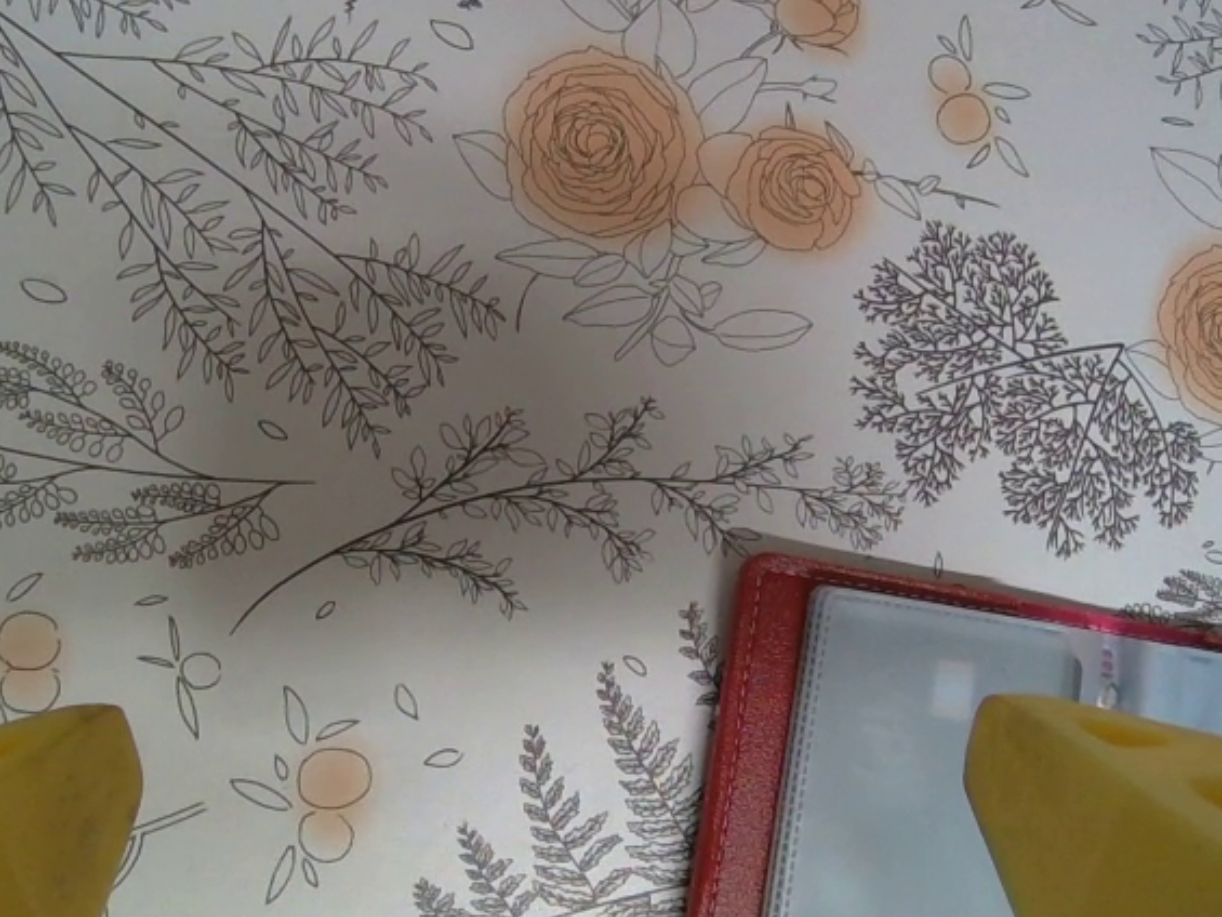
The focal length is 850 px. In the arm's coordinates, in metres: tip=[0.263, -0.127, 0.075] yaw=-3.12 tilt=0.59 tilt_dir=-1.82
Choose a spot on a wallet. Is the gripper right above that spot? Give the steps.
Wallet: at (840, 840)
Spot straight below the gripper: (491, 655)
Offset right in the picture: about 0.066 m
Offset up in the picture: about -0.037 m
Picture right, in the arm's axes = (cos(yaw), sin(yaw)) = (cos(-3.12), sin(-3.12)) = (-1.000, -0.022)
Picture up, in the arm's axes = (-sin(yaw), cos(yaw)) = (0.022, -1.000)
Move = offset right * picture right + offset up * picture up = 0.066 * (-1.000, -0.022) + (-0.037) * (0.022, -1.000) = (-0.067, 0.036) m
New position = tip + move = (0.263, -0.127) + (-0.067, 0.036) = (0.196, -0.091) m
Distance to move = sqrt((-0.067)^2 + 0.036^2) = 0.076 m
Lined up (within 0.02 m)? 0.076 >= 0.02, so no
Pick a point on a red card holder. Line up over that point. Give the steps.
Red card holder: at (734, 848)
Spot straight below the gripper: (491, 655)
Offset right in the picture: about 0.044 m
Offset up in the picture: about -0.037 m
Picture right, in the arm's axes = (cos(yaw), sin(yaw)) = (cos(-3.12), sin(-3.12)) = (-1.000, -0.022)
Picture up, in the arm's axes = (-sin(yaw), cos(yaw)) = (0.022, -1.000)
Move = offset right * picture right + offset up * picture up = 0.044 * (-1.000, -0.022) + (-0.037) * (0.022, -1.000) = (-0.045, 0.036) m
New position = tip + move = (0.263, -0.127) + (-0.045, 0.036) = (0.218, -0.091) m
Distance to move = sqrt((-0.045)^2 + 0.036^2) = 0.058 m
Lined up to begin with (within 0.02 m)? 0.058 >= 0.02, so no
